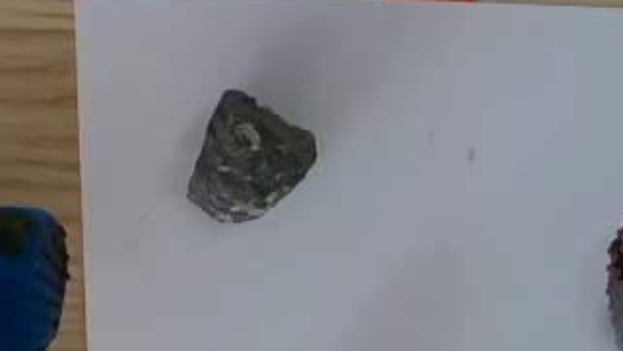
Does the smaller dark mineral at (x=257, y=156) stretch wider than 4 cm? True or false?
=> False.
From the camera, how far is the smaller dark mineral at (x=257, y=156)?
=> 13.7 cm.
